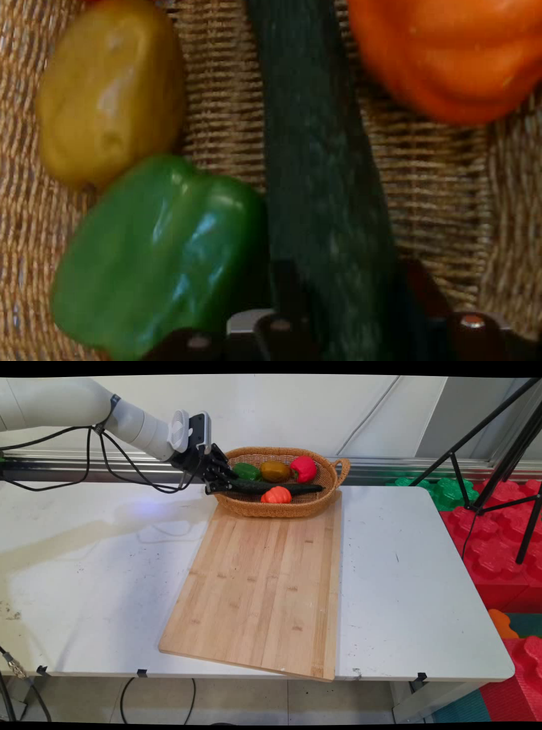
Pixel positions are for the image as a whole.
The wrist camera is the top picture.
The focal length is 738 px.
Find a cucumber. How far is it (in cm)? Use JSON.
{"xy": [310, 152], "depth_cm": 22.6}
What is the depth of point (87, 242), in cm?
26.5
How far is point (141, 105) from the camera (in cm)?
29.9
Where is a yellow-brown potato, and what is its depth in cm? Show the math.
Pixel: (111, 90)
Edges: (35, 97), (184, 86)
Size in pixels = √((184 - 35)² + (97 - 86)²) = 149 px
Real size ≈ 6.3 cm
Distance = focal length × real size / size in pixels = 738 × 6.3 / 149 = 31.2 cm
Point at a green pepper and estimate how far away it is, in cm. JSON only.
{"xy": [157, 255], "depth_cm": 25.2}
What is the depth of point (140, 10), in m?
0.312
